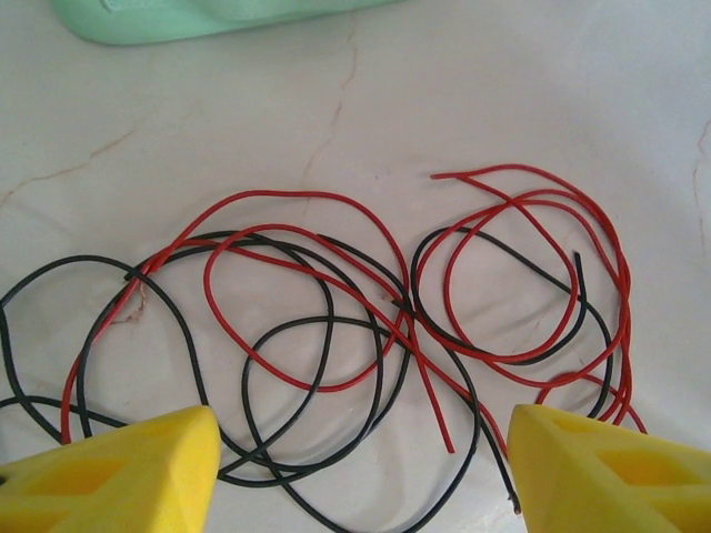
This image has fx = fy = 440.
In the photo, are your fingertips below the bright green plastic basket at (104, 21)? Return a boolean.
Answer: true
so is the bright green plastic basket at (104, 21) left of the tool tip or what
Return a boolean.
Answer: true
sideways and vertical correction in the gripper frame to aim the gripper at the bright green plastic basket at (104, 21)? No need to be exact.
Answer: left: 14 cm and up: 9 cm
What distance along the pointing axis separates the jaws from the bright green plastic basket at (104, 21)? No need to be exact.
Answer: about 20 cm
